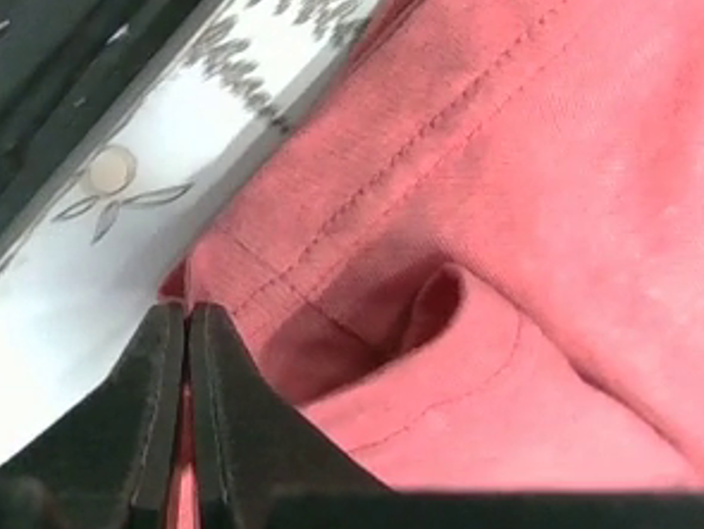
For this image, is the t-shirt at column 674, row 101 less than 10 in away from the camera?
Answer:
yes
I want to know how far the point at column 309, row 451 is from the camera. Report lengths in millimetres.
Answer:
about 89 mm
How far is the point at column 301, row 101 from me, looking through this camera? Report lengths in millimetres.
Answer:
about 156 mm
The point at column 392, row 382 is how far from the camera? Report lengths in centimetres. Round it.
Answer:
about 17 cm
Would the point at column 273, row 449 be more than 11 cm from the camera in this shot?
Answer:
no
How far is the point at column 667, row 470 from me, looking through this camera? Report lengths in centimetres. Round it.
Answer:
about 20 cm
